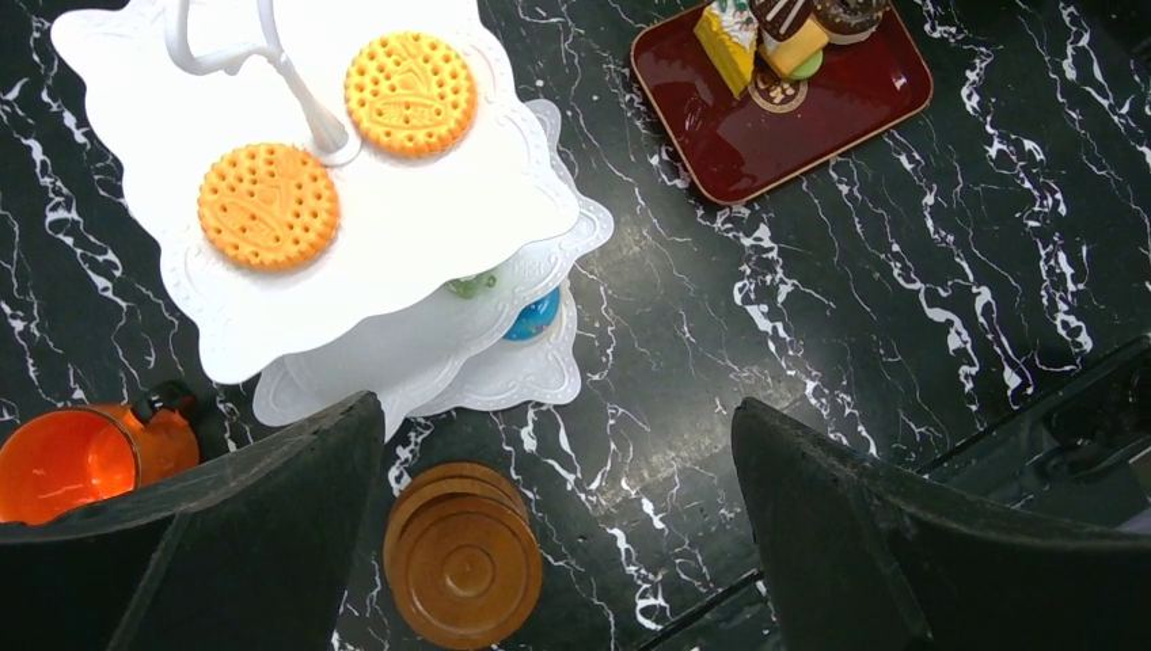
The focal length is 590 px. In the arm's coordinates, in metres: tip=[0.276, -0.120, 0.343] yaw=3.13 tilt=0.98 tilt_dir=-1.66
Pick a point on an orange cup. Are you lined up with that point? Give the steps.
Orange cup: pixel (86, 453)
Going straight down, the gripper lands at: (514, 391)
Error right in the picture ≈ -0.310 m
Error up in the picture ≈ -0.046 m
Picture right, in the arm's axes = (cos(yaw), sin(yaw)) = (cos(3.13), sin(3.13)) = (-1.000, 0.012)
Picture up, in the arm's axes = (-sin(yaw), cos(yaw)) = (-0.012, -1.000)
Move = error right × picture right + error up × picture up = -0.310 × (-1.000, 0.012) + (-0.046) × (-0.012, -1.000) = (0.311, 0.042) m
New position = tip + move = (0.276, -0.120) + (0.311, 0.042) = (0.587, -0.078) m
Distance to move = √(0.311² + 0.042²) = 0.314 m
Lined up (within 0.02 m)? 0.314 ≥ 0.02, so no
